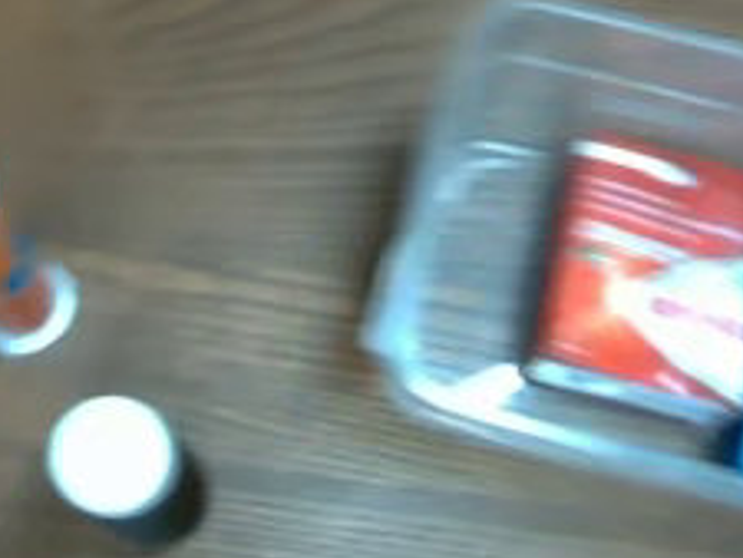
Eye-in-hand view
Query: If you cut the photo in half but wanted to keep the red packet at [652, 315], which half would you throw away, right or left?
A: left B: right
Result: A
Query: If a line-scan sensor read this frame column by column starting from the left edge, which would it capture first, the white cap at [110, 444] or the red packet at [652, 315]?
A: the white cap B: the red packet
Result: A
Query: Holding which one near the lens would still let the robot see more of the scene, the red packet at [652, 315] or the white cap at [110, 444]?
A: the white cap B: the red packet
Result: A
Query: If the white cap at [110, 444] were tagged 'small' and the red packet at [652, 315] tagged 'large', would the tags be wrong?
A: no B: yes
Result: A
Query: If pixel rows were numbered from the bottom of the photo upward, which of the red packet at [652, 315] or the white cap at [110, 444] would sit on a lower-numbered row?
A: the white cap B: the red packet
Result: A
Query: Would shoving the white cap at [110, 444] rightward bring it closer to the middle of the picture?
A: yes B: no
Result: A
